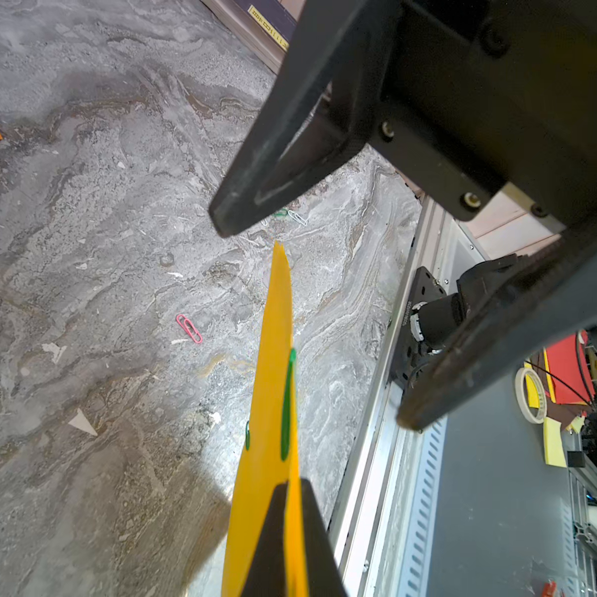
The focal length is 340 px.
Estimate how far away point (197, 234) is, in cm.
30.6
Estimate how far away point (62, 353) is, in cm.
22.2
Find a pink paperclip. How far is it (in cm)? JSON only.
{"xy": [189, 329], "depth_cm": 27.8}
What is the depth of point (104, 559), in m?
0.20
